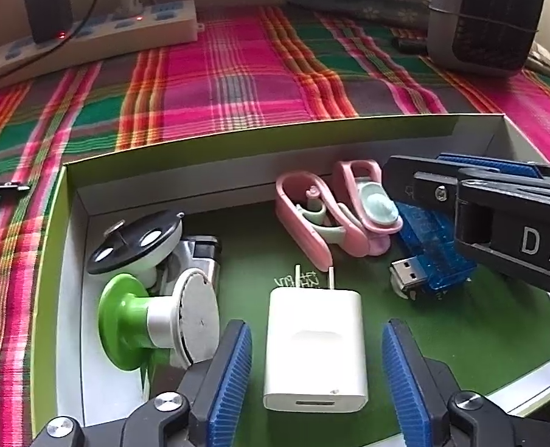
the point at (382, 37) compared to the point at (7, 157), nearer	the point at (7, 157)
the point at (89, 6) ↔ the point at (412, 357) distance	18.8 inches
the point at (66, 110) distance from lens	9.8 inches
